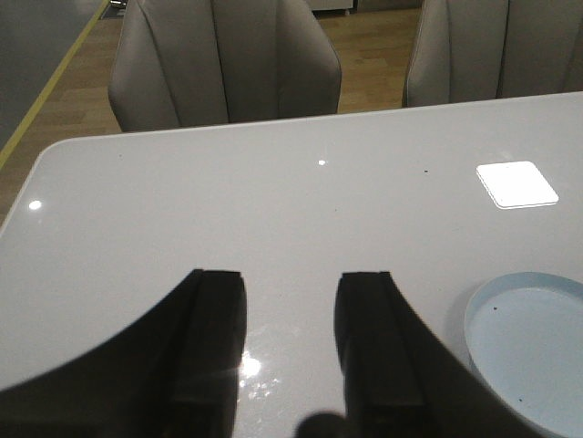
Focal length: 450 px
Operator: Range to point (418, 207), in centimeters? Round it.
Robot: 63 centimeters
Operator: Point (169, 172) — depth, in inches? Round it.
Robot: 28 inches
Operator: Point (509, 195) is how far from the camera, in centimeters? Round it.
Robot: 64 centimeters
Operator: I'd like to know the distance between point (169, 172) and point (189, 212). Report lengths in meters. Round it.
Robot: 0.10 meters
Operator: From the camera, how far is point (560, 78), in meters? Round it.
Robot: 0.96 meters
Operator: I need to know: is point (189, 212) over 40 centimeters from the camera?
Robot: yes
